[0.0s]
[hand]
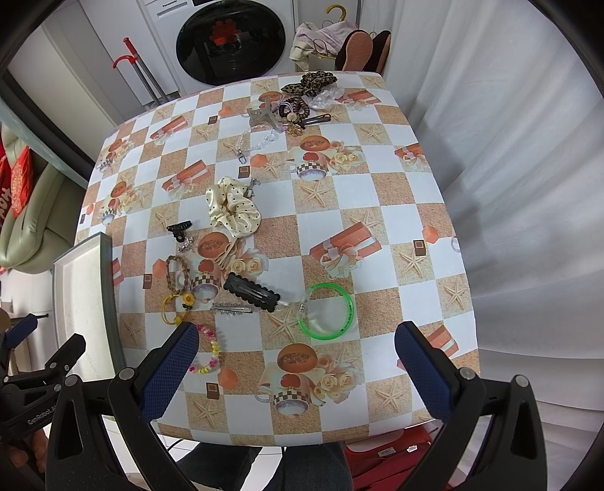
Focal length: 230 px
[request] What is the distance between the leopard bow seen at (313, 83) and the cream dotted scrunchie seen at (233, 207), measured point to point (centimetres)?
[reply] approximately 30.8 cm
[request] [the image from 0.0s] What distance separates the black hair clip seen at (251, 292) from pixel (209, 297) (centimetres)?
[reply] approximately 6.6 cm
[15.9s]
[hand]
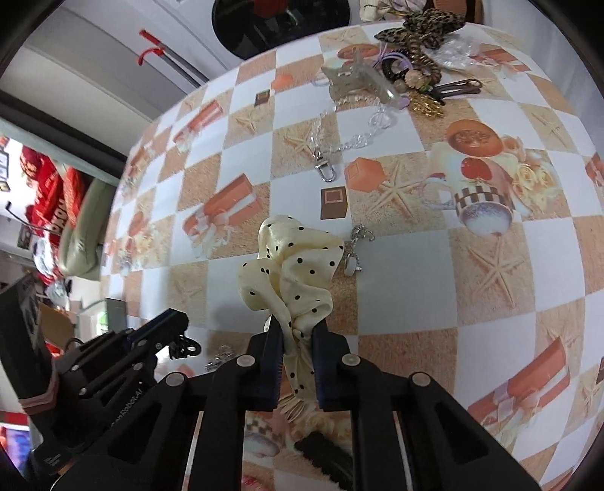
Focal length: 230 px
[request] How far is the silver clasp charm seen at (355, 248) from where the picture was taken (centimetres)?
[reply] approximately 15.4 cm
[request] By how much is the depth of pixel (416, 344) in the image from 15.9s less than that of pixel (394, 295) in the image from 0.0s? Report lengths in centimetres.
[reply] 18.3 cm
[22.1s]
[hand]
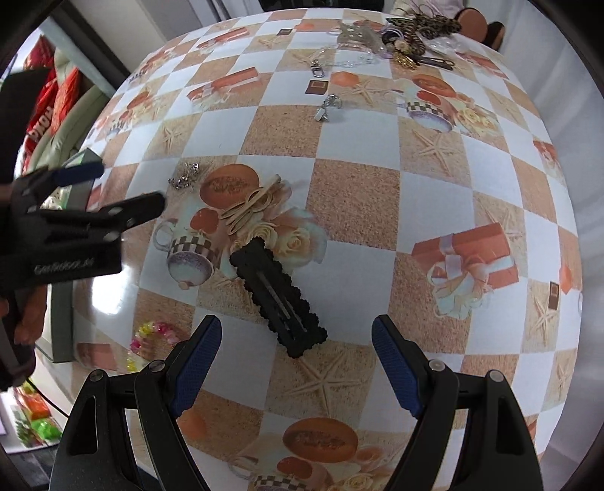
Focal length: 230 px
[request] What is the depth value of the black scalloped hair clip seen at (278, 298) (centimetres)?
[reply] approximately 14.4 cm
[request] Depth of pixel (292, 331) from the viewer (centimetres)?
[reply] approximately 13.6 cm
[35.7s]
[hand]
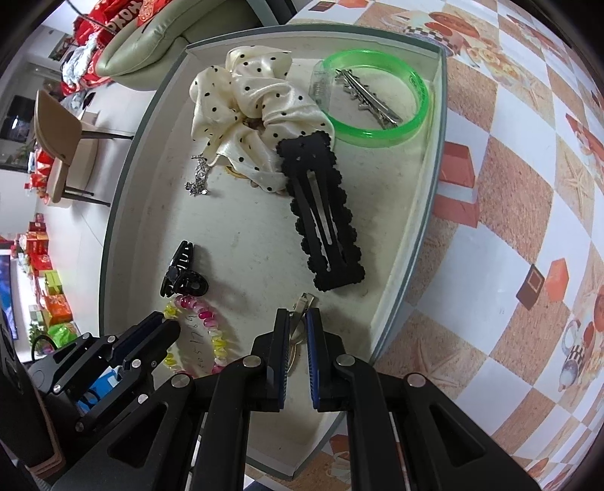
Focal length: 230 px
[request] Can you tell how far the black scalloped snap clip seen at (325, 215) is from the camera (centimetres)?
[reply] approximately 11.4 cm
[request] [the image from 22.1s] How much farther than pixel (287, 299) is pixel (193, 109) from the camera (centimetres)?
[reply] approximately 6.6 cm
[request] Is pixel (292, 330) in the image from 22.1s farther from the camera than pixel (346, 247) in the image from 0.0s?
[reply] no
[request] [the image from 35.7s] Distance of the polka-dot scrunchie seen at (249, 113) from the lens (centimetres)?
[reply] approximately 10.5 cm
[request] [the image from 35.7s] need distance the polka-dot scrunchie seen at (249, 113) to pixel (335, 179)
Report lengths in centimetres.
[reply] approximately 5.9 cm
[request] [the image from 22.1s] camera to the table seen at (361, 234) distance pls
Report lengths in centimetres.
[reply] approximately 15.2 cm
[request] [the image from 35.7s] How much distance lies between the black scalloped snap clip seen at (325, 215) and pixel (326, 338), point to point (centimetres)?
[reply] approximately 5.9 cm
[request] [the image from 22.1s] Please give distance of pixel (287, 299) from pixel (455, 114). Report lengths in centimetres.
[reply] approximately 23.7 cm
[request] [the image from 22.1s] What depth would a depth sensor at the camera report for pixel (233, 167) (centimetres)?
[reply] approximately 17.9 cm
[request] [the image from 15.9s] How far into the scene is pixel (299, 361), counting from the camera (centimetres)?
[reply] approximately 11.1 cm
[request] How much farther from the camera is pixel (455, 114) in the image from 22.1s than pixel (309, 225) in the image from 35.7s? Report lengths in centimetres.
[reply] 4.4 cm
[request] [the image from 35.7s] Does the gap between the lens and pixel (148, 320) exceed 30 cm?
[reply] no
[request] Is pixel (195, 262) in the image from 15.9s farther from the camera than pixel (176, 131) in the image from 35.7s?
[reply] yes
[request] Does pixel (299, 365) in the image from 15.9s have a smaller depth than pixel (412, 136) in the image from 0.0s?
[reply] yes
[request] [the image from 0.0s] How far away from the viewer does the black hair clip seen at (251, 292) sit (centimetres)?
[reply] approximately 31.3 cm
